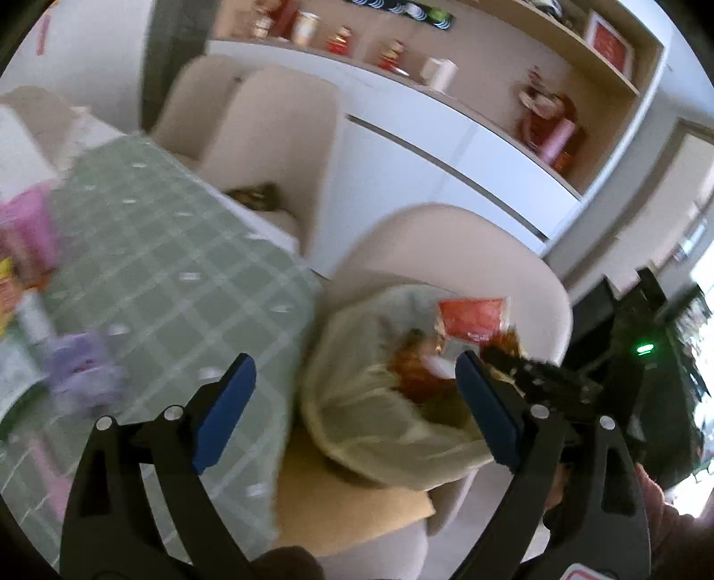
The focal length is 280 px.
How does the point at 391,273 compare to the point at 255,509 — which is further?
the point at 391,273

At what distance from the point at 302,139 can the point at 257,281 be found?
64.6 cm

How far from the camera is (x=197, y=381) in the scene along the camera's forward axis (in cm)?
19.6

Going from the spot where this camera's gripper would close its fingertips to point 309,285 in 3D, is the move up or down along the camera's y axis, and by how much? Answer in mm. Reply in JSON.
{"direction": "up", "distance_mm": 33}

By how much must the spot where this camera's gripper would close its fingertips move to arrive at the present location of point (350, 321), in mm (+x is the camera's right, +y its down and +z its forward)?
(-4, 3, 145)

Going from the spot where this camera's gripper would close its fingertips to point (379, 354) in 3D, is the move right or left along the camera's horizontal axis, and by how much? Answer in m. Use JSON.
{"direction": "right", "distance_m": 0.022}

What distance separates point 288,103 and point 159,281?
2.318ft

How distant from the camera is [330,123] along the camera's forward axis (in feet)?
2.32

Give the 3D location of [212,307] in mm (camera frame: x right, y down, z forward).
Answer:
(-141, 23, 245)

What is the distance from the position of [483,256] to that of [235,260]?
302 mm

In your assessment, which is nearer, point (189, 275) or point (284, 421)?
point (284, 421)

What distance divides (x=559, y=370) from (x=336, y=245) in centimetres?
104.9

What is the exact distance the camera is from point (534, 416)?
6.4 centimetres

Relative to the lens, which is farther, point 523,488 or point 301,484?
point 301,484

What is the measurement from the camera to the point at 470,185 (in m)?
0.80

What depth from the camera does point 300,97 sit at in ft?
2.22

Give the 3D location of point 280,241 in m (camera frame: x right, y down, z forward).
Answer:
(-0.092, -0.054, 0.332)

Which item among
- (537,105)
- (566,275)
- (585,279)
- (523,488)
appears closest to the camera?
(523,488)

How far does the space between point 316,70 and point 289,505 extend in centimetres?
116.8

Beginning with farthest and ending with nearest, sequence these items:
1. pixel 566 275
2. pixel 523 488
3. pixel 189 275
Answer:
pixel 566 275, pixel 189 275, pixel 523 488

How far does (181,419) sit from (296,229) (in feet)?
2.77

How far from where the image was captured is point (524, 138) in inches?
31.51

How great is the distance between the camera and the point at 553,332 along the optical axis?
32.5 cm

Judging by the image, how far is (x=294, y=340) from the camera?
26.1 cm

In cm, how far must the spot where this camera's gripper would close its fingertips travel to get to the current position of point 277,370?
13.1

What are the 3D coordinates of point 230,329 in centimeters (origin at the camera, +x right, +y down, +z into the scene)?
(-11.7, 4.3, 23.9)

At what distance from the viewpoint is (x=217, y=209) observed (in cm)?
33.1
